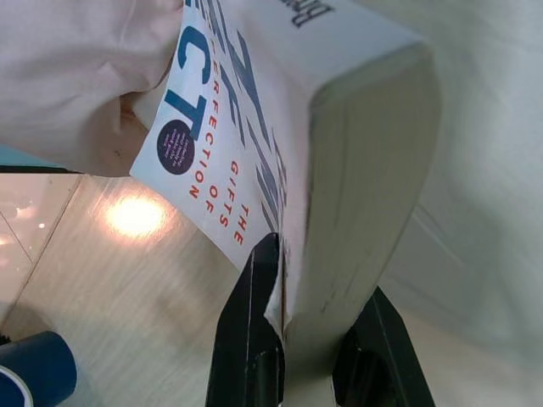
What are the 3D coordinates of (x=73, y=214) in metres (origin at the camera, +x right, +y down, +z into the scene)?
(-0.547, 0.050, 0.928)

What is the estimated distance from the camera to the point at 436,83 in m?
0.051

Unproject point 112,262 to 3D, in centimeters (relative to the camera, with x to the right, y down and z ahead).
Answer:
(-40.5, 16.5, 85.5)

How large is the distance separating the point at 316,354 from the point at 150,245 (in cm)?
79.7

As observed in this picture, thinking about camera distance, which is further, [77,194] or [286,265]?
[77,194]

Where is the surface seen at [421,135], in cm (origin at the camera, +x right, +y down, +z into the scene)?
(2.3, -1.0, 5.3)

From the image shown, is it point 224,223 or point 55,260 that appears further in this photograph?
point 55,260

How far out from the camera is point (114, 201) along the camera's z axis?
33.86 inches

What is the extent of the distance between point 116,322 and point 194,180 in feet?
2.748

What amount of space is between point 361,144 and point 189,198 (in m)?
0.118

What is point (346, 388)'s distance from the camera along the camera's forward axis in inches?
2.79

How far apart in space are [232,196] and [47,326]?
1097mm

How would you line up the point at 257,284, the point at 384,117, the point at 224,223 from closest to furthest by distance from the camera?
1. the point at 384,117
2. the point at 257,284
3. the point at 224,223

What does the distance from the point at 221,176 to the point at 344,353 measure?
0.091 metres

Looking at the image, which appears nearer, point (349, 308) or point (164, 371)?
point (349, 308)

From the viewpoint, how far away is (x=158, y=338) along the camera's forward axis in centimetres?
79.0

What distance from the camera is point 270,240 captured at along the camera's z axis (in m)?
0.088

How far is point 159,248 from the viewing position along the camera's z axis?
2.598ft

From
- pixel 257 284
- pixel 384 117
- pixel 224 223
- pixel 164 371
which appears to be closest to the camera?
pixel 384 117

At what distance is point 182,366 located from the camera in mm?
765

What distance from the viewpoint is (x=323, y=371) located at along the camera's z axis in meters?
0.074

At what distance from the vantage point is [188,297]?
2.484 feet
